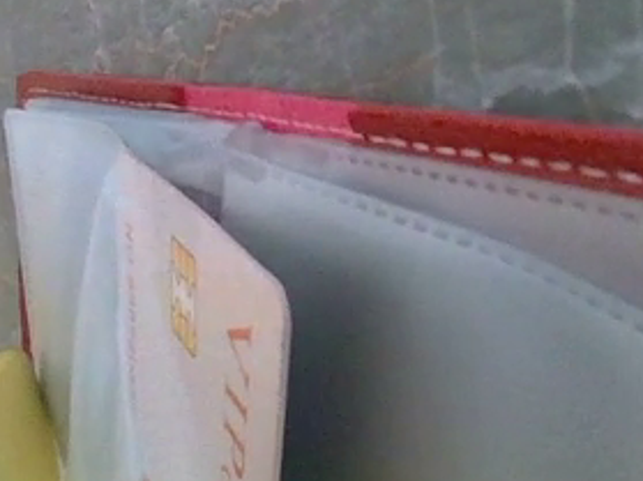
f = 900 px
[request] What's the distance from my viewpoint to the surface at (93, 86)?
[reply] The camera is 0.153 meters from the surface at (93, 86).
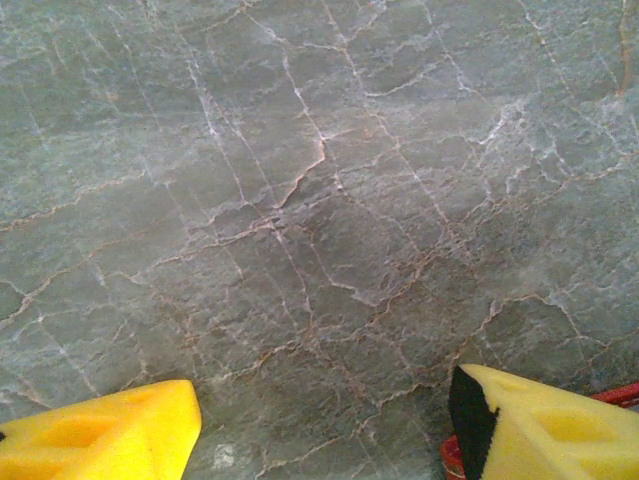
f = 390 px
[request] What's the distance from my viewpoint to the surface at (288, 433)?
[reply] The camera is 0.096 meters from the surface at (288, 433).
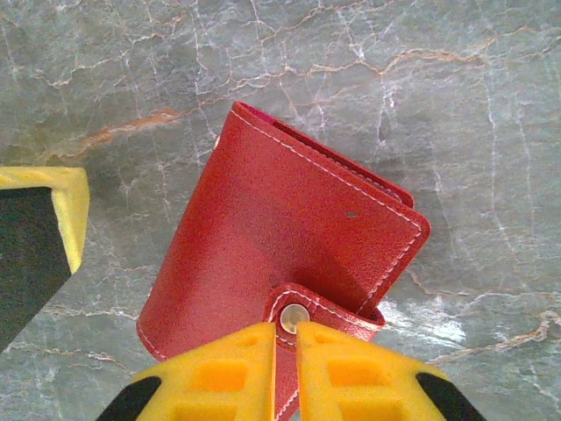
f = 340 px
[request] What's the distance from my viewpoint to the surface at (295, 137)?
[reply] The camera is 0.121 meters from the surface at (295, 137).
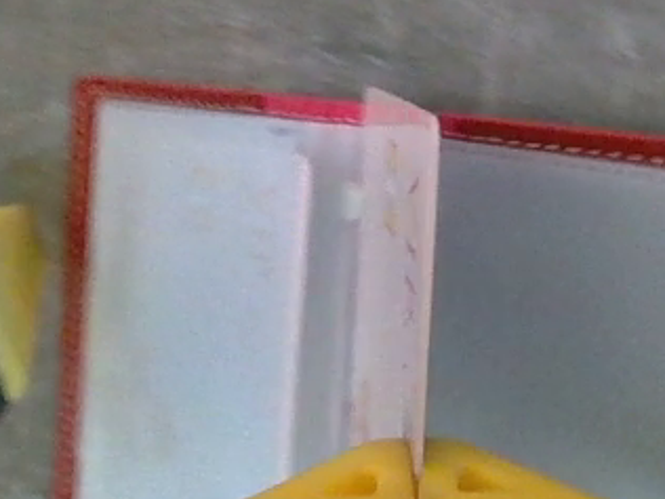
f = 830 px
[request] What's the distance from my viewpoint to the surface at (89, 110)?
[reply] The camera is 0.192 meters from the surface at (89, 110).
